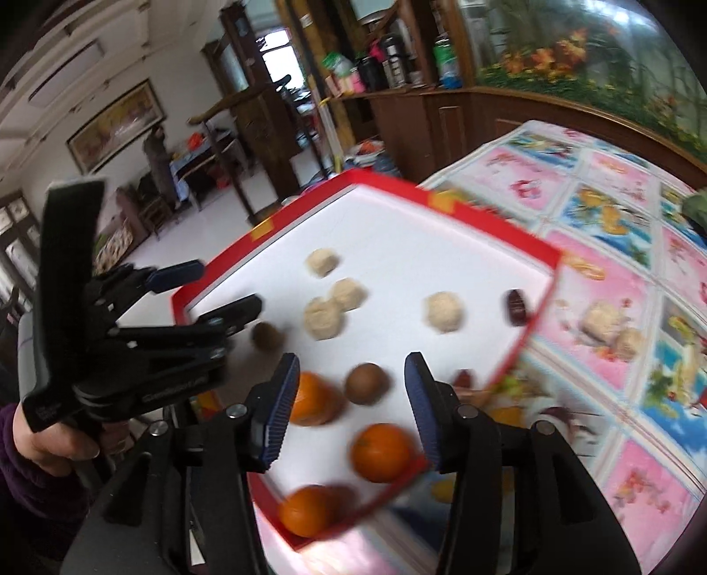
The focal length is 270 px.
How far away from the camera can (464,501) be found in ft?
0.14

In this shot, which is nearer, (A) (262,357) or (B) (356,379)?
(B) (356,379)

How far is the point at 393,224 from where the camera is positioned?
0.26 metres

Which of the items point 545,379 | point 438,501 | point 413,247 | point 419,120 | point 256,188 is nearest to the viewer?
point 438,501

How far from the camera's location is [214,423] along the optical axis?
6.6cm

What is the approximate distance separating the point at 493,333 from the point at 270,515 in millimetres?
177

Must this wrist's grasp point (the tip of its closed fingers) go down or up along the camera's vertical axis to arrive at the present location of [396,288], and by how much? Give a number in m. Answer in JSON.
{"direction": "up", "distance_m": 0.039}

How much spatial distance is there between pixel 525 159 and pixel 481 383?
349 millimetres

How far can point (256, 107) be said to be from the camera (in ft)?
2.75

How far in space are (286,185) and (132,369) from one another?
3.476 feet

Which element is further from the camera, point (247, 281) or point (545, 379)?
point (247, 281)

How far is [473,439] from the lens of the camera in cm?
6.1

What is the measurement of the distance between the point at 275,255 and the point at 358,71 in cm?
159.7

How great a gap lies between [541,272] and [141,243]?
13.727 feet

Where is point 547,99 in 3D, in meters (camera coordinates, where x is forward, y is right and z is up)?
(0.698, 0.830, 0.812)

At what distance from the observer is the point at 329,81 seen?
147.9 centimetres

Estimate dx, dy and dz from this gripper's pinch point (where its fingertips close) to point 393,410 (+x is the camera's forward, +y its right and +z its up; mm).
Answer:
(20, 24, -34)

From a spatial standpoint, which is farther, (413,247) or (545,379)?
(413,247)

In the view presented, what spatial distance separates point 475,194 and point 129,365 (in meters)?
0.34

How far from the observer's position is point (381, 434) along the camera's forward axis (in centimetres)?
12.1

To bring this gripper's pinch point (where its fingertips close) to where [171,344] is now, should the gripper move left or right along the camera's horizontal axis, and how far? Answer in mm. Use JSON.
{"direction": "left", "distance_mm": 89}

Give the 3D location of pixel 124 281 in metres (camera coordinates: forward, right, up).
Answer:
(0.105, -0.117, 0.005)

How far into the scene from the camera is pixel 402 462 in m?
0.11

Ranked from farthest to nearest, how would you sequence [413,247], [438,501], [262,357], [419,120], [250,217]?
[419,120] → [250,217] → [413,247] → [262,357] → [438,501]

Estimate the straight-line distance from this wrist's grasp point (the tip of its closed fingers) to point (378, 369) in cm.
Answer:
3.2

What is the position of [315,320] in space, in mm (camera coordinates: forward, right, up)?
(188, -25, -20)

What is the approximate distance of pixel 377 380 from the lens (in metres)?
0.15
